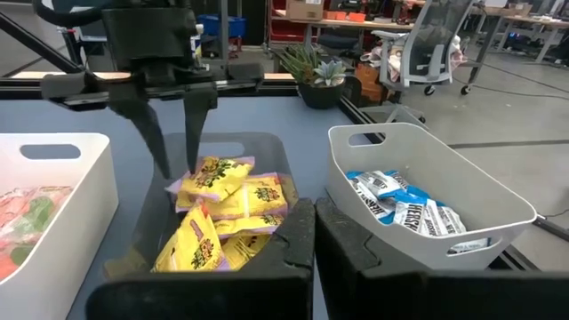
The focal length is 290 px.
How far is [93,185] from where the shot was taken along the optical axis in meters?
0.26

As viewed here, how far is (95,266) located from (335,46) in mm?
3096

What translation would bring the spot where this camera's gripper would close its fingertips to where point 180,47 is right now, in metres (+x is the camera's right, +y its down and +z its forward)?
(-0.090, -0.105, 0.108)

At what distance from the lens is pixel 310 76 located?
0.56m

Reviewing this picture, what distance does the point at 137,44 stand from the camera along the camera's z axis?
206 millimetres

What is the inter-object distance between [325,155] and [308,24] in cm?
258.6

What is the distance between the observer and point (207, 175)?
30.0 cm

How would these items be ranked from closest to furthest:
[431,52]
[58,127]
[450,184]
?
1. [450,184]
2. [58,127]
3. [431,52]

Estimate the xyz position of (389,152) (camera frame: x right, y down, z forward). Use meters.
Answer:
(0.143, -0.015, 0.403)

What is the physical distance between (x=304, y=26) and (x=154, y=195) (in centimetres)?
312.9

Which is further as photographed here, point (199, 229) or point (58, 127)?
point (58, 127)

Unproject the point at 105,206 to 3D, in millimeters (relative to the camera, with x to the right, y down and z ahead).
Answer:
(-185, 44, 293)

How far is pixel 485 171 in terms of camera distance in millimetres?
1914

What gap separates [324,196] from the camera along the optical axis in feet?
1.24

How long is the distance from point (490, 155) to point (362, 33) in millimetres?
1614

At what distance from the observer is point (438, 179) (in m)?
0.36

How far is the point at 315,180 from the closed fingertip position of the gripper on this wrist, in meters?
0.30

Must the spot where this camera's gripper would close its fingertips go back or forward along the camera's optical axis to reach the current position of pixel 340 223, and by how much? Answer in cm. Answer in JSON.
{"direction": "back", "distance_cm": 2.5}

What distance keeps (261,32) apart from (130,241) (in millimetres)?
3683

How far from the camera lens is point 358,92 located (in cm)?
68.4

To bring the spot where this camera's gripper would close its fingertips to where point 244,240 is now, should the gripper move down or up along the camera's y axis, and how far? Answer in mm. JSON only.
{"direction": "down", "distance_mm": 48}

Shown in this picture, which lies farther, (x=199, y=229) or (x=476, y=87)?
(x=476, y=87)

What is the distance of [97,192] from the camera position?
272 mm

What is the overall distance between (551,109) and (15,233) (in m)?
4.01

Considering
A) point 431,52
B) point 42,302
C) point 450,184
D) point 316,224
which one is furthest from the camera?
point 431,52

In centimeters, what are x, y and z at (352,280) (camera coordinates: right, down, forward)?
(1.4, 2.5, 6.2)

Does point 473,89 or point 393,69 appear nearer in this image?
point 393,69
